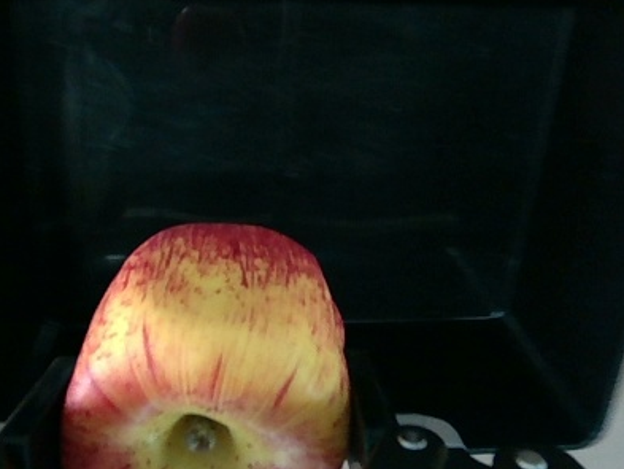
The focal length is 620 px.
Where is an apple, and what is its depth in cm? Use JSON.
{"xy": [205, 379], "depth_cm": 12.2}
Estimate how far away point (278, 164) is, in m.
0.360
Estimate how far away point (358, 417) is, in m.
0.128
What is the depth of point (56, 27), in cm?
32.1
